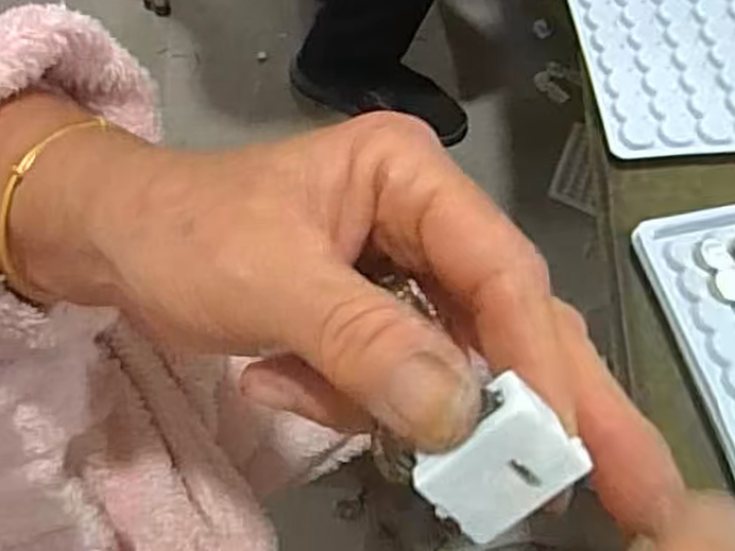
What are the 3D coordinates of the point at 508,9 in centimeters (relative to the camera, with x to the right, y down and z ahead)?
(21.6, -42.1, 122.4)

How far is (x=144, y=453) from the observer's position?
1.351 ft

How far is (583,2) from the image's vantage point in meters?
0.351

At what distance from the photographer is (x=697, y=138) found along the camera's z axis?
1.088ft

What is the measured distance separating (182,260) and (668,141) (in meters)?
0.226

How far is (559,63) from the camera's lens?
118.1 cm

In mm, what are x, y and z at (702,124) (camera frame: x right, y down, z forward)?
(134, -64, 335)

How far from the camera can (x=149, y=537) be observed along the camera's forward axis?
40.2cm

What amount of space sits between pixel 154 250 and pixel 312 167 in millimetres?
43

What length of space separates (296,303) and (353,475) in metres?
0.863

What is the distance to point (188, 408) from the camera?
0.436 metres

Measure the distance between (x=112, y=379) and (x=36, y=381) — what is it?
0.220ft

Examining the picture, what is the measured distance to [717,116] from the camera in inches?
13.26

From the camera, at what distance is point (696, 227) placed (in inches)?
12.18

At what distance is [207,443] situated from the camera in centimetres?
43.2

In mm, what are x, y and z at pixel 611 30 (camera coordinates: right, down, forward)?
(104, -108, 345)

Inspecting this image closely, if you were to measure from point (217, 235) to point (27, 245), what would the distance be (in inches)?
3.82
